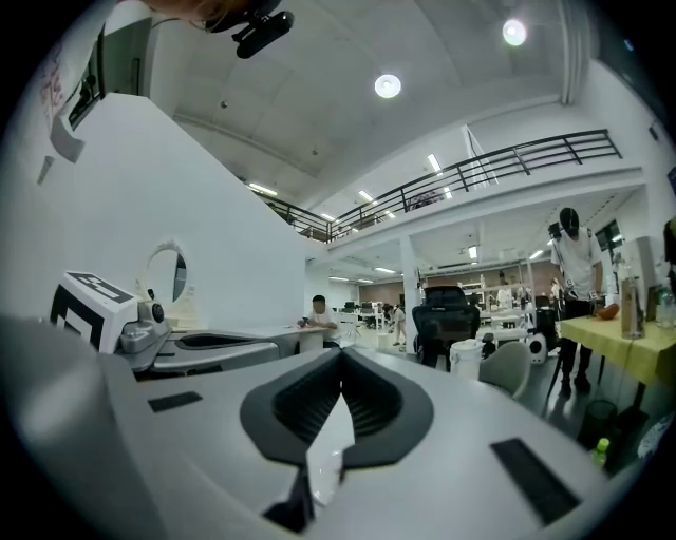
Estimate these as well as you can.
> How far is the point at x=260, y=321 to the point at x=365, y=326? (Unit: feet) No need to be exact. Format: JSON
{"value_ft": 20}
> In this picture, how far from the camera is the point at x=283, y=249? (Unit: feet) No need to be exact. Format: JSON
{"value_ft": 7}
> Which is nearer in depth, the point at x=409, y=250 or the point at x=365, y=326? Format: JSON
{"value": "point at x=409, y=250"}
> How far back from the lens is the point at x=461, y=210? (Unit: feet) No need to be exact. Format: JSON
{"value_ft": 8}
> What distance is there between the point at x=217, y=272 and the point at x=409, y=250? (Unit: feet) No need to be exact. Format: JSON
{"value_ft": 11}
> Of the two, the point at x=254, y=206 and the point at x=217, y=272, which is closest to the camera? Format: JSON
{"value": "point at x=217, y=272"}
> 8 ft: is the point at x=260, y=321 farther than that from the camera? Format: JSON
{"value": false}
